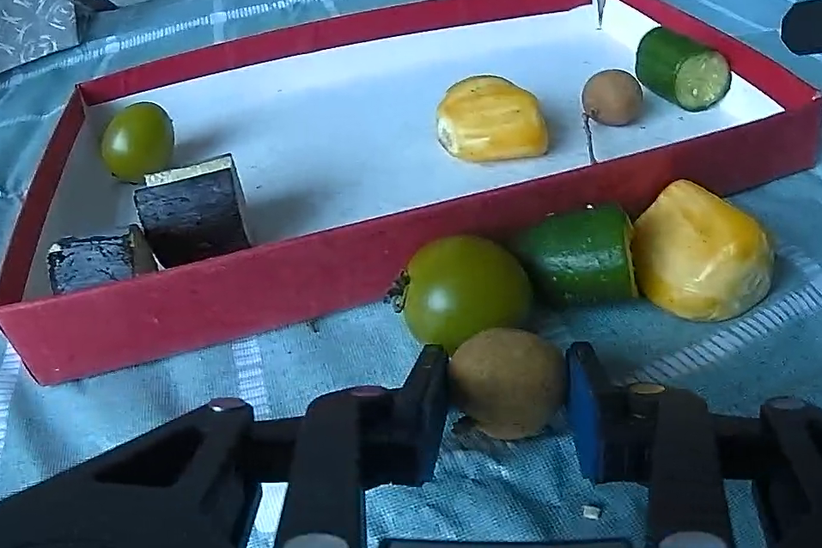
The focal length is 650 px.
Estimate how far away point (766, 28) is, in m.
0.426
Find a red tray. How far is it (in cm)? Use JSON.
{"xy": [340, 276], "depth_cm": 18.3}
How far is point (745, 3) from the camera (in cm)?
47.3
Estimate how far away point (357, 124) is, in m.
0.292
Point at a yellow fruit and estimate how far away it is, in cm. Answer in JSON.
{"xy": [703, 249], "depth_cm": 18.2}
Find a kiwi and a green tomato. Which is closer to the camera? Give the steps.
Kiwi: pixel (507, 381), depth ≈ 13.4 cm
Green tomato: pixel (465, 289), depth ≈ 16.2 cm
Depths: 13.4 < 16.2
Closer: kiwi
